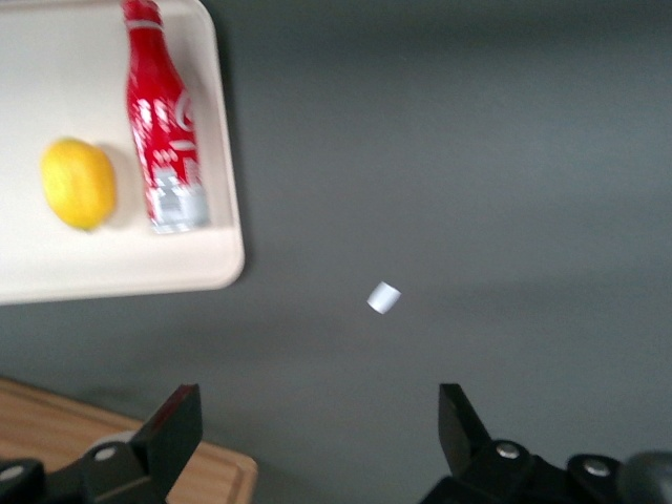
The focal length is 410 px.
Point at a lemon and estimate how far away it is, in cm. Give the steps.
Position in the image: (77, 182)
Edges: (78, 140), (78, 228)
Size in pixels = 228 − 140 = 88 px
Actual size ≈ 7.7 cm
Distance = focal length × actual size ÷ size in pixels = 410 × 7.7 ÷ 88 = 35.9 cm
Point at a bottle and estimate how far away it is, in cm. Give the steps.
Position in the image: (162, 131)
Edges: (129, 119), (190, 110)
Size in pixels = √((190 − 129)² + (119 − 110)²) = 62 px
Actual size ≈ 5.0 cm
Distance = focal length × actual size ÷ size in pixels = 410 × 5.0 ÷ 62 = 33.1 cm
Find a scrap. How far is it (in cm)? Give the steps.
Position in the image: (382, 297)
Edges: (373, 310), (392, 286)
Size in pixels = √((392 − 373)² + (310 − 286)²) = 31 px
Actual size ≈ 3.1 cm
Distance = focal length × actual size ÷ size in pixels = 410 × 3.1 ÷ 31 = 41.0 cm
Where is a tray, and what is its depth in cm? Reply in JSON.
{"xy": [158, 275], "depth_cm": 40.6}
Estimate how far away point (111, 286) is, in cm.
40.8
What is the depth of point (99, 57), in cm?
36.5
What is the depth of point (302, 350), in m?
0.425
